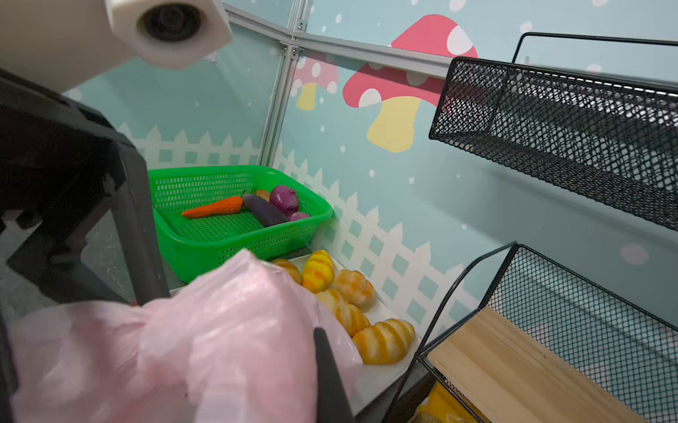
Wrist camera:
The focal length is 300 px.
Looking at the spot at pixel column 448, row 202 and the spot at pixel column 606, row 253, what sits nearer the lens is the spot at pixel column 606, row 253.
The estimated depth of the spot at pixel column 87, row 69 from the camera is 10.2cm.
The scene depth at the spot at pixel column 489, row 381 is 29.1cm.
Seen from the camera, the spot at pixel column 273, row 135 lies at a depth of 82.2cm.
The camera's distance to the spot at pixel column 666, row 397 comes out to 38.0cm.
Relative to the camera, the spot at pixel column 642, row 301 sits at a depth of 38.4cm.
